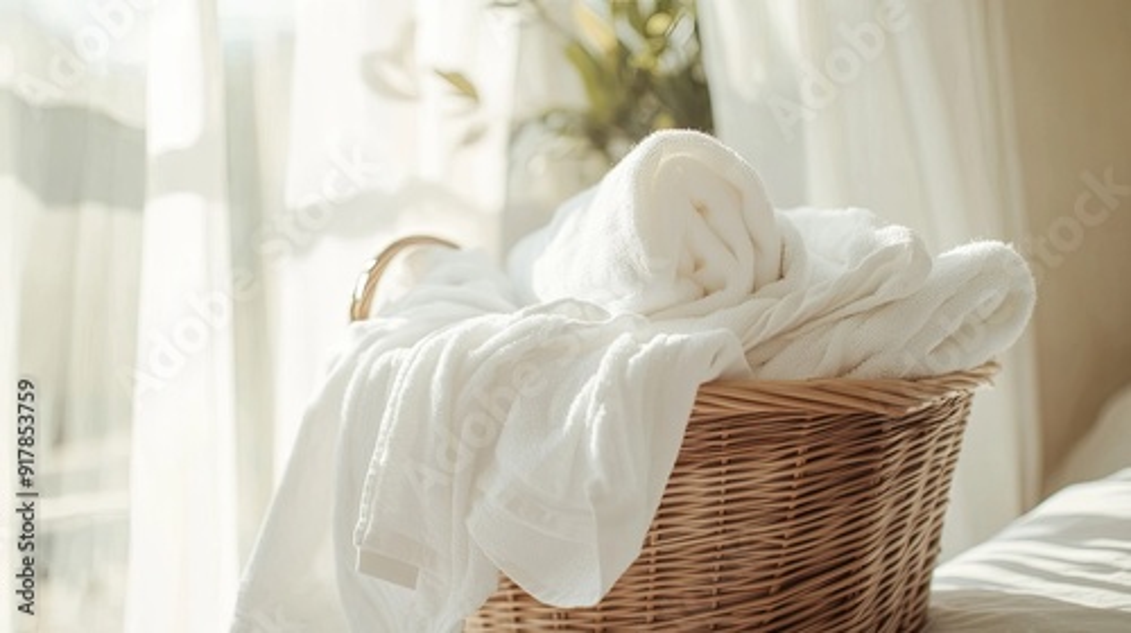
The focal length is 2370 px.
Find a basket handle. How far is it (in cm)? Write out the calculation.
Location: (378, 270)
Edge pixels: (351, 304), (430, 236)
Size in pixels = sqrt((430 - 351)^2 + (304 - 236)^2) = 104 px
Actual size ≈ 8.0 cm
Depth = focal length * actual size / size in pixels = 2370 * 8.0 / 104 = 182.3 cm
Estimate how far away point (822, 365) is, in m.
1.517
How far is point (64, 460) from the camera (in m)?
1.781
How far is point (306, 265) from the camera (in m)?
1.965
